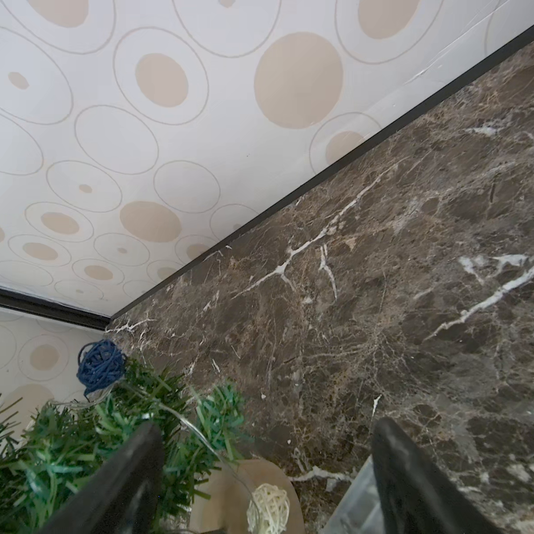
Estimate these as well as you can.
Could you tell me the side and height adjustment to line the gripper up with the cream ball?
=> right: 0.001 meters, then down: 0.131 meters
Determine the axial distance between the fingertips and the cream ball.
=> about 0.045 meters
